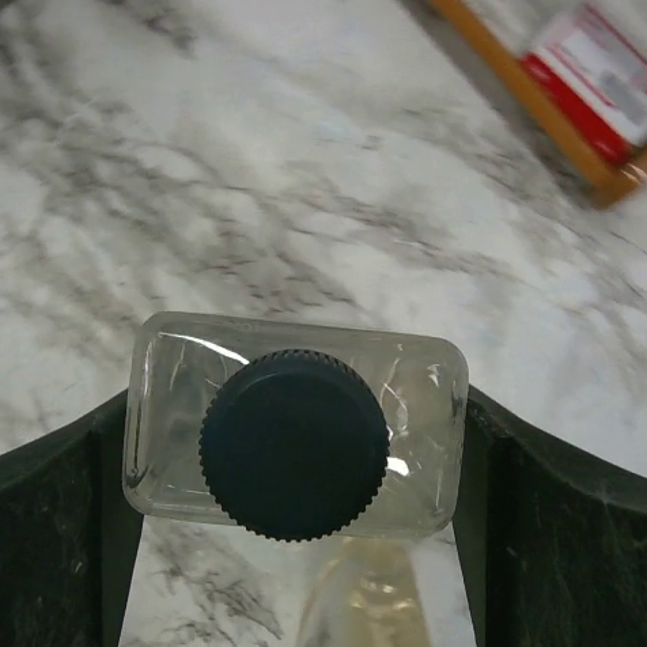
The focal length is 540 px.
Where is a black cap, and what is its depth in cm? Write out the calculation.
Pixel: (292, 450)
Opposite edges: (228, 513), (361, 379)
Apparent size = sqrt((361 - 228)^2 + (513 - 379)^2) = 189 px
Actual size ≈ 3.5 cm
Depth = focal length * actual size / apparent size = 540 * 3.5 / 189 = 10.0 cm
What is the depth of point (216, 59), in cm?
27.2
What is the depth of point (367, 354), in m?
0.119
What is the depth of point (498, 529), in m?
0.097
